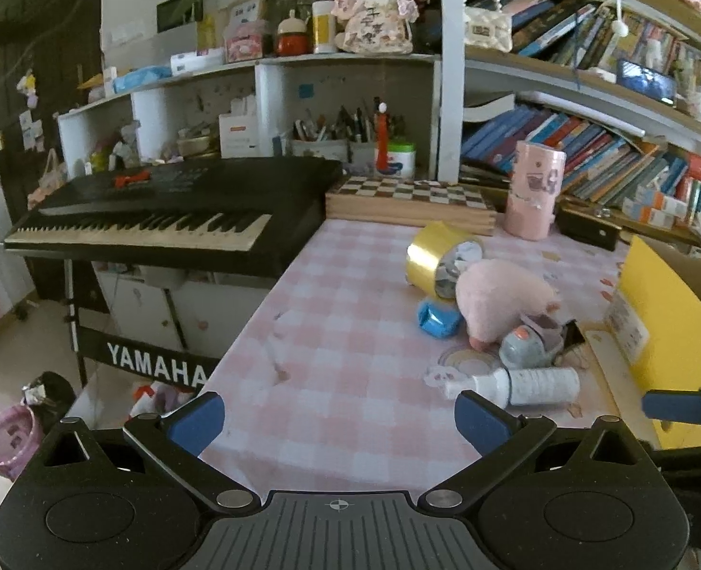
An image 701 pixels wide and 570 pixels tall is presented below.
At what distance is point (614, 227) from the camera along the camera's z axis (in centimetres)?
53.2

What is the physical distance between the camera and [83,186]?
0.785 metres

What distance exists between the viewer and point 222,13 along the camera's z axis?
78.9cm

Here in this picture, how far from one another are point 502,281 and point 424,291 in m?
0.095

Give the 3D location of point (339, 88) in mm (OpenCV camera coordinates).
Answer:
(-27, -542, 878)

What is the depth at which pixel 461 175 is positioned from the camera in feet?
2.292

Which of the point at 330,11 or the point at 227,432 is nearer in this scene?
the point at 227,432

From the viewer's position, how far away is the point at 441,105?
0.605m

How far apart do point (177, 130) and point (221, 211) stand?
0.601 meters

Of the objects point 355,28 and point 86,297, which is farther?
point 86,297

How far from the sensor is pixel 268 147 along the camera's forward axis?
81.1 cm

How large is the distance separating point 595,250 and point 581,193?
228mm

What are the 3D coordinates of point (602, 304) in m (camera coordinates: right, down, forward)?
(0.341, 0.021, 0.397)

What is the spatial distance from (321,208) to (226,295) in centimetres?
56.7

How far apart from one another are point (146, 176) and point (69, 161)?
20.40 inches

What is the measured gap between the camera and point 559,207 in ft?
1.942

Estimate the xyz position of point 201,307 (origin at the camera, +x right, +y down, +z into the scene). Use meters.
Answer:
(-0.481, 0.069, 1.085)

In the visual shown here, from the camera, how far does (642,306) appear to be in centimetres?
28.4

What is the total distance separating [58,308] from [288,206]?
1927mm

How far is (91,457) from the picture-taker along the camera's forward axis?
0.059 metres

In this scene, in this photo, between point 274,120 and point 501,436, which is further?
point 274,120

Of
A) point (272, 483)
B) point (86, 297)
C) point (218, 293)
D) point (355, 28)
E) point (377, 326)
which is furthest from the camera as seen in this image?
point (86, 297)

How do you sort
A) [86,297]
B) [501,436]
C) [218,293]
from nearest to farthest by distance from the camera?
[501,436] → [218,293] → [86,297]
